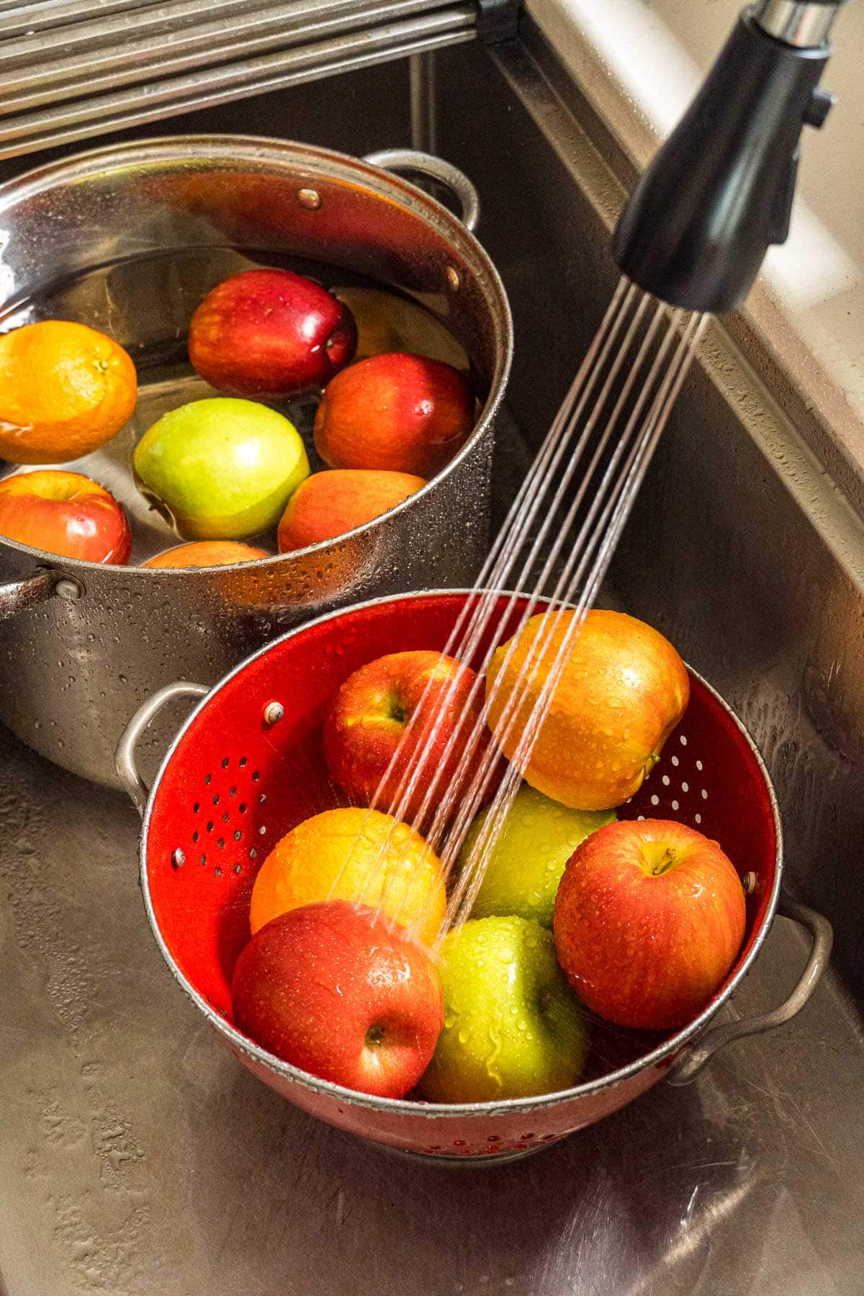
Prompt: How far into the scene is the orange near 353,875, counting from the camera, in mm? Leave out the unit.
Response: 766

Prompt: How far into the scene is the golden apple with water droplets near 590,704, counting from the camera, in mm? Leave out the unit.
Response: 757

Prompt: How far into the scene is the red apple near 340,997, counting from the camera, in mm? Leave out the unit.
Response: 699

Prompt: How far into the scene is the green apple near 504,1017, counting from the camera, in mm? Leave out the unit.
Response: 738

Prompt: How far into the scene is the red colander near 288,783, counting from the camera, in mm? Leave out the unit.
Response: 862

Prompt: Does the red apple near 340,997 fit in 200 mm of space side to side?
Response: Yes.

